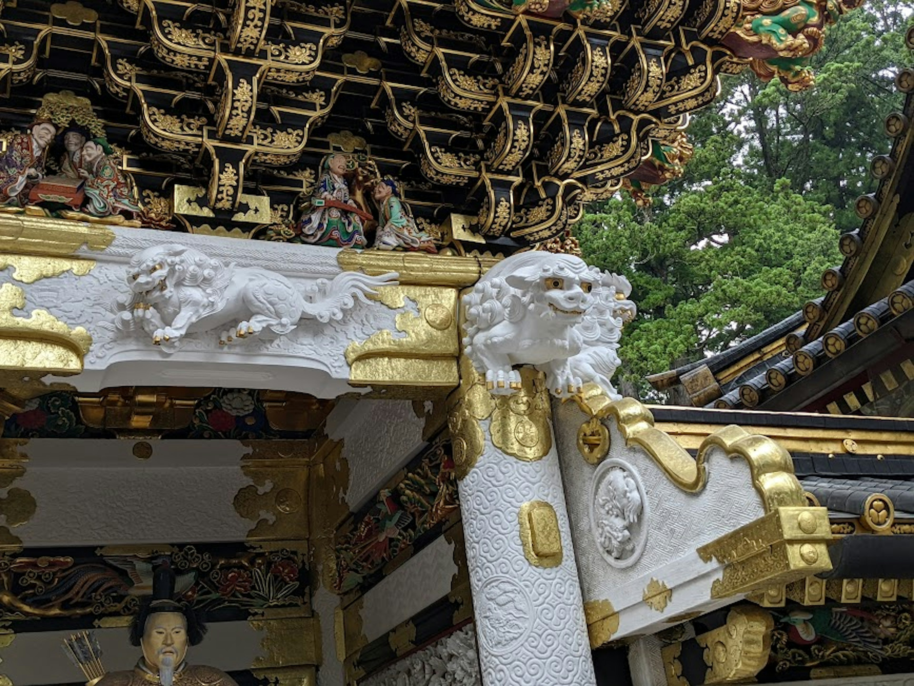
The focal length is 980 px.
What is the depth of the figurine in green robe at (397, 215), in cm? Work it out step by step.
Edge pixels: (388, 177), (388, 250)
True size ≈ 32.2 cm
Size in pixels = 250 − 177 = 73 px
Depth = focal length × true size / size in pixels = 980 × 32.2 / 73 = 432.3 cm
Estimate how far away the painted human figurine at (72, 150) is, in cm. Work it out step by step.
Edge pixels: (75, 127), (69, 178)
True size ≈ 19.9 cm
Size in pixels = √((75 − 69)² + (178 − 127)²) = 51 px
Depth = focal length × true size / size in pixels = 980 × 19.9 / 51 = 382.4 cm
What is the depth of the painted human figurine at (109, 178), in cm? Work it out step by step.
Edge pixels: (102, 138), (114, 215)
True size ≈ 30.8 cm
Size in pixels = √((114 − 102)² + (215 − 138)²) = 78 px
Depth = focal length × true size / size in pixels = 980 × 30.8 / 78 = 387.0 cm
